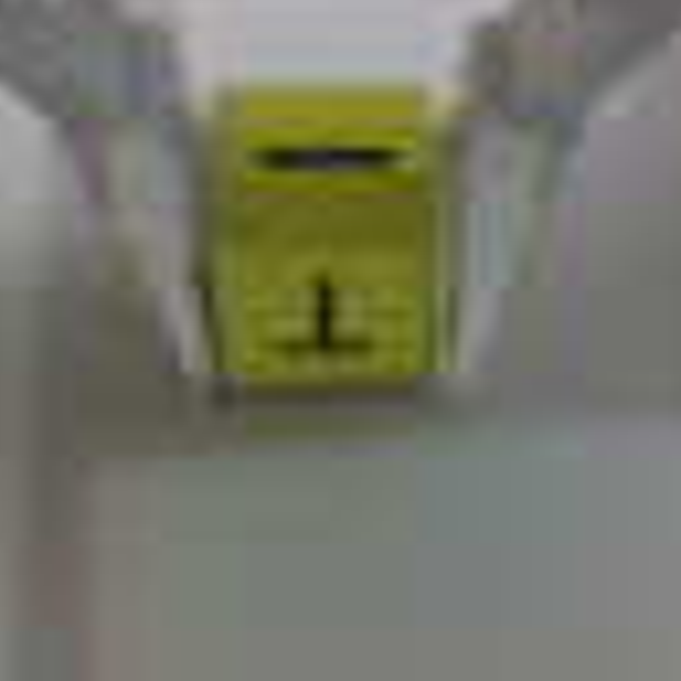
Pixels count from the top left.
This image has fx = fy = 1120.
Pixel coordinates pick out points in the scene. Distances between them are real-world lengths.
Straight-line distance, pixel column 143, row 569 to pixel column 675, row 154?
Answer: 12.6cm
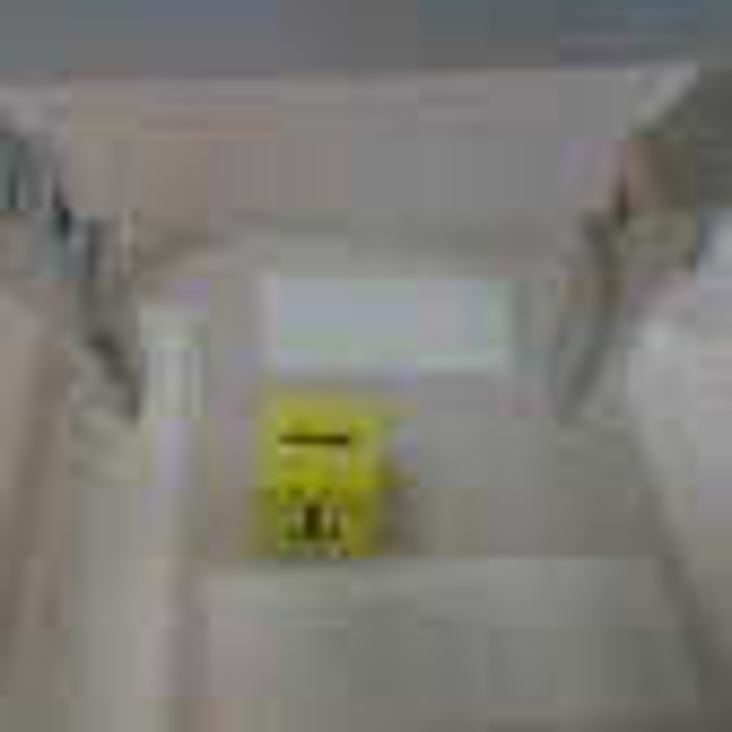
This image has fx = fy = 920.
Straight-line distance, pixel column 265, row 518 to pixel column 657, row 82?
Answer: 20.5cm
